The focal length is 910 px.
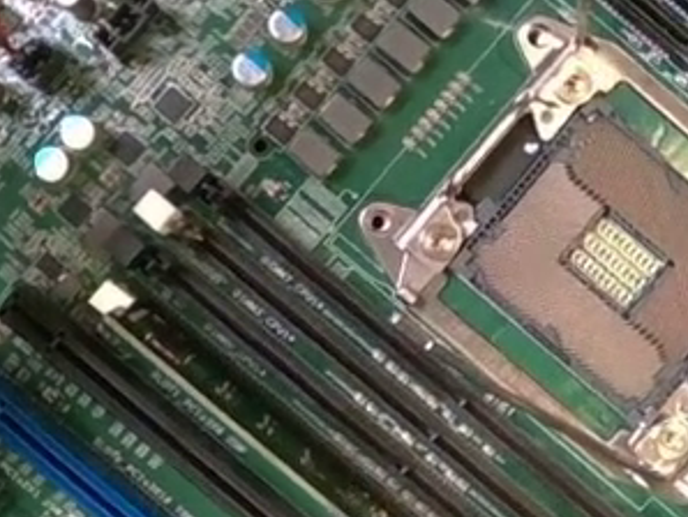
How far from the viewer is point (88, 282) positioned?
0.209 meters

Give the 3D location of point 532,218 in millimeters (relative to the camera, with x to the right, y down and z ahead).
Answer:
(43, -9, 210)

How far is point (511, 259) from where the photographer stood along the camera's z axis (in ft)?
0.690

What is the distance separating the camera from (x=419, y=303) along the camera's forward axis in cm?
21.1

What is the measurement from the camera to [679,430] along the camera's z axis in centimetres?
21.0

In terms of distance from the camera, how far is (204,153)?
208 mm

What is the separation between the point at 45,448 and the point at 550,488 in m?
0.114

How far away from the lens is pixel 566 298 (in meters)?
0.211

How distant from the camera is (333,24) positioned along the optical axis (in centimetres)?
20.8

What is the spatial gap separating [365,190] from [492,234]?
3.1 centimetres

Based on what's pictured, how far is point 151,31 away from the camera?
206mm

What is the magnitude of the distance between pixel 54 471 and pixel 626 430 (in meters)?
0.130

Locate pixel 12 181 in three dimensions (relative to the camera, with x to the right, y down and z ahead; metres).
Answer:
(-0.077, -0.018, 0.207)

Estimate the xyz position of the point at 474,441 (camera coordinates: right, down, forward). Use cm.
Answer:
(3.0, 4.2, 21.4)

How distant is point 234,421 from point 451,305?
57 millimetres

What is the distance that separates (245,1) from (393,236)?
0.210ft

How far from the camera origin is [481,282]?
21.0 centimetres

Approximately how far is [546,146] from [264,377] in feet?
0.274
